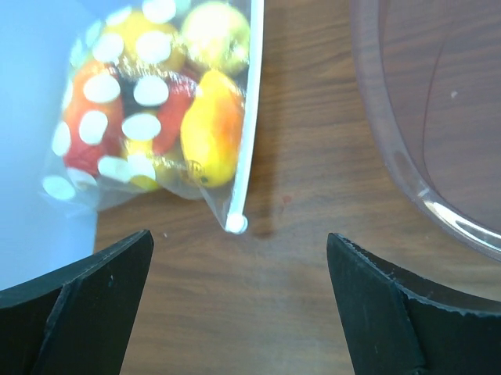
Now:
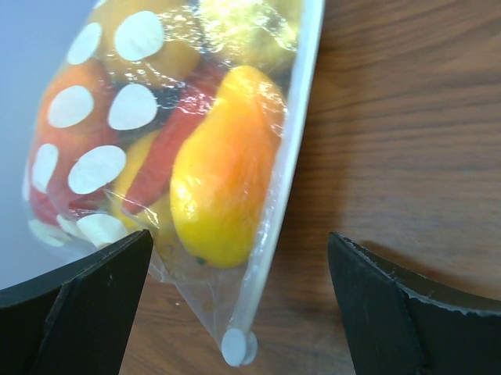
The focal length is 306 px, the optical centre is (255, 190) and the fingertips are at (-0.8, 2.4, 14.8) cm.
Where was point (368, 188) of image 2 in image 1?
[290, 138]
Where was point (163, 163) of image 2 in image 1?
[173, 126]
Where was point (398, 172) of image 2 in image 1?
[305, 128]
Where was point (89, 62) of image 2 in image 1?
[115, 60]
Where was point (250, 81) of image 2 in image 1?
[223, 79]
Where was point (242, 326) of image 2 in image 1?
[238, 210]
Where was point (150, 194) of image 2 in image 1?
[168, 143]
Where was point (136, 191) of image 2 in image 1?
[159, 142]
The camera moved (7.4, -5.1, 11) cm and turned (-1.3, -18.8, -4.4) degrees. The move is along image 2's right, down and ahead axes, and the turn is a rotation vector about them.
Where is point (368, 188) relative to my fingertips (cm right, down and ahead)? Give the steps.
In image 1: (290, 138)
Lens distortion: small
Without the rotation = (290, 138) rotated by (1.3, 18.8, 4.4) degrees = (405, 132)
Parallax in y = 132 − 188 = -56 px
Pixels from centre = 132 − 190 = -58 px
Depth = (focal length × move down − pixels from centre × move ahead) ÷ parallax = (306 × (-5.1) − (-58) × 11) ÷ (-56) = (-1560.6 − (-638)) ÷ (-56) = -922.6 ÷ (-56) = 16.5 cm
Right of the camera = (x − centre x) × depth ÷ focal length = (368 − 255) × 16.5 ÷ 306 = 6.1 cm
Down from the camera = (y − centre y) × depth ÷ focal length = (188 − 190) × 16.5 ÷ 306 = -0.1 cm
Offset = (right, down, depth) − fingertips = (6.1, -0.1, 16.5) − (-0.8, 2.4, 14.8) = (6.9, -2.5, 1.7) cm
Is that point where the fingertips would close? no
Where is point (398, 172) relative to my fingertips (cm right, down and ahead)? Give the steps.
In image 1: (305, 128)
Lens distortion: small
Without the rotation = (305, 128) rotated by (1.3, 18.8, 4.4) degrees = (425, 121)
Parallax in y = 121 − 172 = -51 px
Pixels from centre = 121 − 190 = -69 px
Depth = (focal length × move down − pixels from centre × move ahead) ÷ parallax = (306 × (-5.1) − (-69) × 11) ÷ (-51) = (-1560.6 − (-759)) ÷ (-51) = -801.6 ÷ (-51) = 15.7 cm
Right of the camera = (x − centre x) × depth ÷ focal length = (398 − 255) × 15.7 ÷ 306 = 7.3 cm
Down from the camera = (y − centre y) × depth ÷ focal length = (172 − 190) × 15.7 ÷ 306 = -0.9 cm
Offset = (right, down, depth) − fingertips = (7.3, -0.9, 15.7) − (-0.8, 2.4, 14.8) = (8.1, -3.3, 0.9) cm
Is that point where the fingertips would close? no
